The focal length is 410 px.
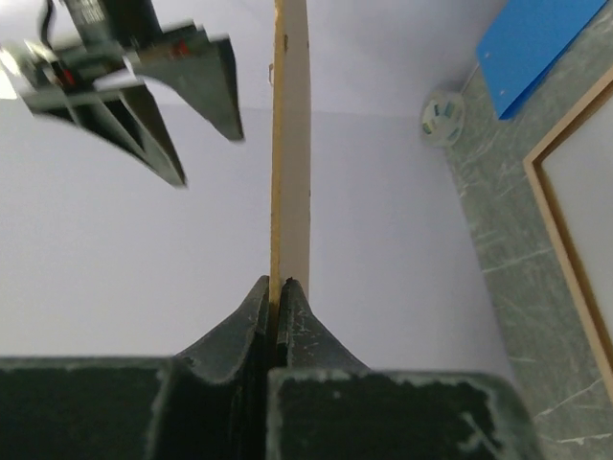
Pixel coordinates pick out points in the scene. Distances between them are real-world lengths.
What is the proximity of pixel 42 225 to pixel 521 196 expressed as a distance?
0.762 meters

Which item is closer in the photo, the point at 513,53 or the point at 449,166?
the point at 513,53

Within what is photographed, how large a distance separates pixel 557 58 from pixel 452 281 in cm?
36.8

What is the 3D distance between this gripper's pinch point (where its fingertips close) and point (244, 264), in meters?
0.545

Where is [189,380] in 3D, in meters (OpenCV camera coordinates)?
(-0.011, 0.014, 0.038)

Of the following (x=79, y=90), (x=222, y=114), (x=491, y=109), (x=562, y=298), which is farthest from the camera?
(x=491, y=109)

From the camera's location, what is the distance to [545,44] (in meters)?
0.573

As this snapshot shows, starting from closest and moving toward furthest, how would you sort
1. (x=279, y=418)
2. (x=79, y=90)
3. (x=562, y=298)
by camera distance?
(x=279, y=418) < (x=79, y=90) < (x=562, y=298)

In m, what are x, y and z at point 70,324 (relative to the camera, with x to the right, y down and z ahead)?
(-0.348, 0.139, 0.597)

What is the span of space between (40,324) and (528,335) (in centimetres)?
71.6

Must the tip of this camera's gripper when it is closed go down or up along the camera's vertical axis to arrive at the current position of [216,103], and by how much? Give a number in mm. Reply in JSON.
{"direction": "up", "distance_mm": 128}

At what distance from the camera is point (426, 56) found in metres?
0.793

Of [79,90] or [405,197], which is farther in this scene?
[405,197]

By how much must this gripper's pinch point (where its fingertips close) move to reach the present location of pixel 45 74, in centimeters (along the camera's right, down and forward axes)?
(-18.6, -13.4, 15.3)

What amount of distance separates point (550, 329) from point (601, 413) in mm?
116

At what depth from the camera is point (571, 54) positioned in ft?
1.768

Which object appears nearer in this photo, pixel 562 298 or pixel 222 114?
pixel 222 114

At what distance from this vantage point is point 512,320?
64.8cm

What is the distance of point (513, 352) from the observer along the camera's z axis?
0.643 meters

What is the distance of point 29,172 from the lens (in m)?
0.712

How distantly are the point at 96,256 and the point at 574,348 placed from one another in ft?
2.289

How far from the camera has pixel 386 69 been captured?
32.01 inches

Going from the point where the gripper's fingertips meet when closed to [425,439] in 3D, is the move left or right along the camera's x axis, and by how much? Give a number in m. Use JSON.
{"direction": "right", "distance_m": 0.018}

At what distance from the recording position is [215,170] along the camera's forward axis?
77.5 centimetres

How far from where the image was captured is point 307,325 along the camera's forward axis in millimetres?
95

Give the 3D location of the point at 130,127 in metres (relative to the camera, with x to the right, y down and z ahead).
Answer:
(-0.124, -0.072, 0.288)

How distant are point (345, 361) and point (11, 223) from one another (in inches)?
29.96
